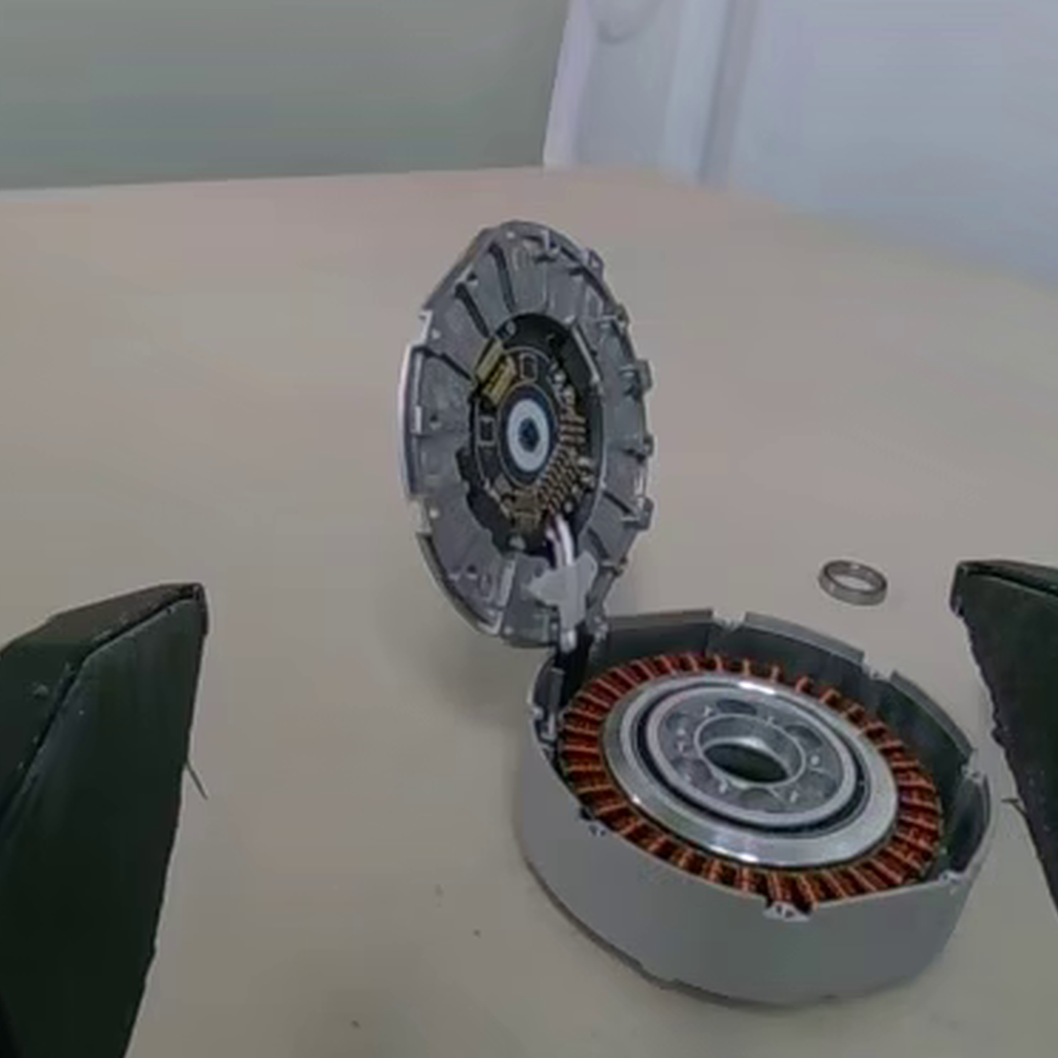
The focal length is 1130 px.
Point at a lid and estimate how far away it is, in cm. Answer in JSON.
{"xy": [521, 405], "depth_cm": 22.9}
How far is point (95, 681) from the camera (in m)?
0.08
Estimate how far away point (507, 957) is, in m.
0.19
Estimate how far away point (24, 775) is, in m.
0.07
